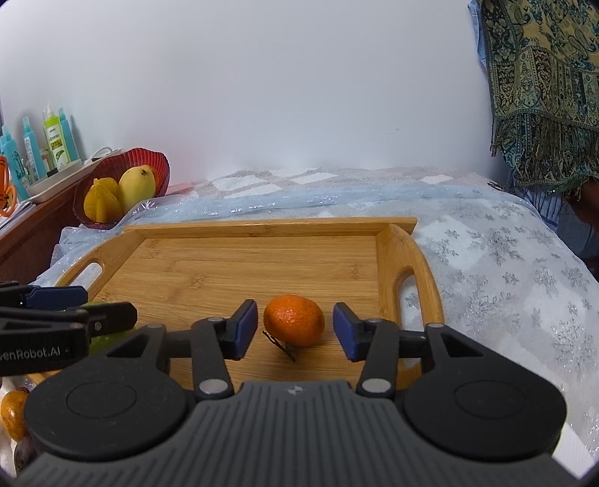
Is point column 216, row 461 nearer the camera than point column 156, row 89 is?
a) Yes b) No
a
Which is nearer in depth, point column 203, row 151 or point column 265, row 366?
a) point column 203, row 151 b) point column 265, row 366
b
Report the point-to-point distance between point column 216, row 461 and point column 203, row 151.
a) 59.8 inches b) 27.3 inches c) 88.6 inches d) 40.4 inches
b
Estimate the distance between the camera and point column 364, row 134.
a) 12.8 inches b) 22.4 inches
b
What is the depth value of point column 498, row 274?
a) 4.3 inches b) 1.1 inches c) 2.2 inches d) 8.7 inches
d
If you stretched a string from point column 482, row 267 straight to point column 498, row 274, how long would it be?
0.8 inches
